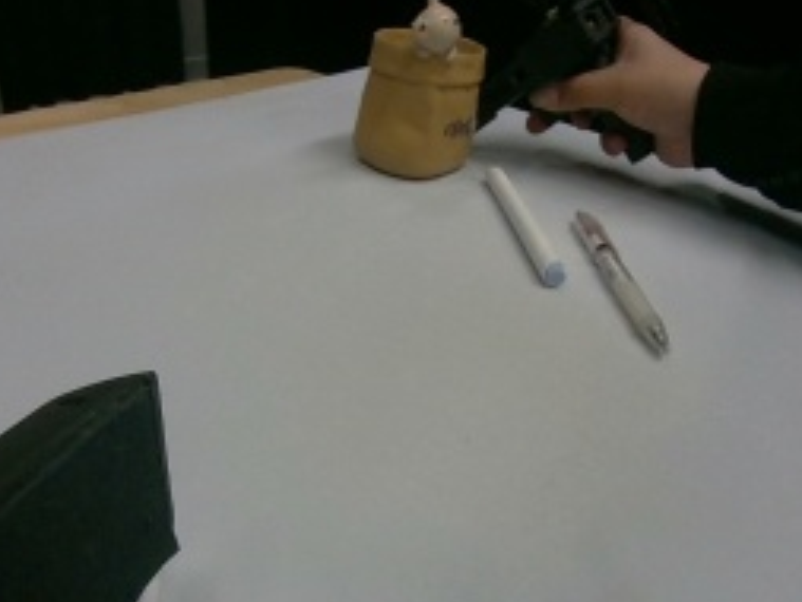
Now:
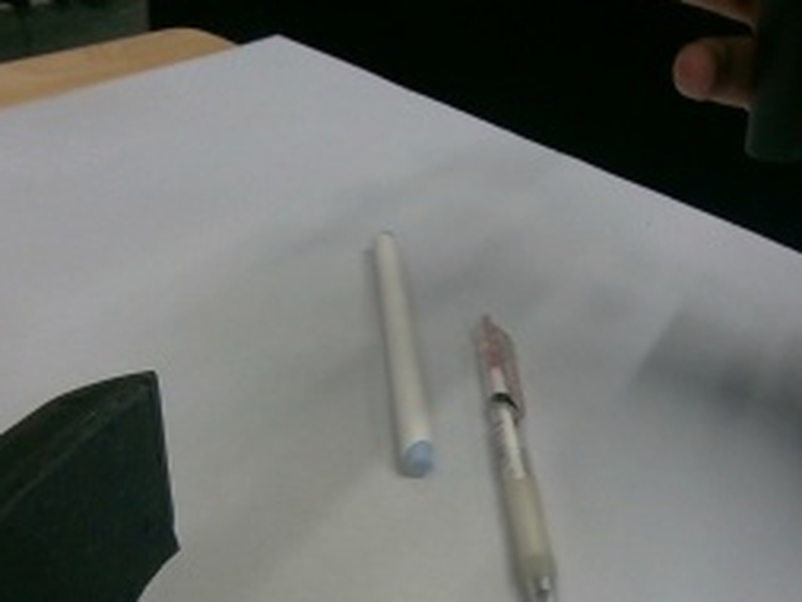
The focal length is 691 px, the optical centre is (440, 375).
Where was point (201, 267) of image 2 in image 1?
[366, 186]
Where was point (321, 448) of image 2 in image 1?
[483, 273]
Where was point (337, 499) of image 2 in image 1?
[502, 295]
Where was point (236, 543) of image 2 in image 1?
[443, 311]
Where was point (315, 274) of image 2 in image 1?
[447, 192]
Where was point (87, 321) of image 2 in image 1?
[301, 209]
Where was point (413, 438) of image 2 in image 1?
[549, 261]
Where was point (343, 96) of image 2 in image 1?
hidden
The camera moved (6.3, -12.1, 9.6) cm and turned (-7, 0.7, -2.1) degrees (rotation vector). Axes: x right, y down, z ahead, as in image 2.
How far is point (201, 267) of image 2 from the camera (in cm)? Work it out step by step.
In image 1: (366, 186)
Lens distortion: small
With the camera's turn undone = (366, 186) rotated by (7, -0.7, 2.1) degrees = (363, 88)
Shift in y = 88 - 267 = -179 px
Pixels from centre = 88 - 375 = -287 px
Depth = (focal length * move down - pixels from centre * move ahead) / shift = (691 * (-12.1) - (-287) * 9.6) / (-179) = (-8361.1 - (-2755.2)) / (-179) = -5605.9 / (-179) = 31.3 cm
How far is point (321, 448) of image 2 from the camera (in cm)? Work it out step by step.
In image 1: (483, 273)
Lens distortion: small
With the camera's turn undone = (483, 273) rotated by (7, -0.7, 2.1) degrees = (481, 186)
Shift in y = 186 - 448 = -262 px
Pixels from centre = 186 - 375 = -189 px
Depth = (focal length * move down - pixels from centre * move ahead) / shift = (691 * (-12.1) - (-189) * 9.6) / (-262) = (-8361.1 - (-1814.4)) / (-262) = -6546.7 / (-262) = 25.0 cm
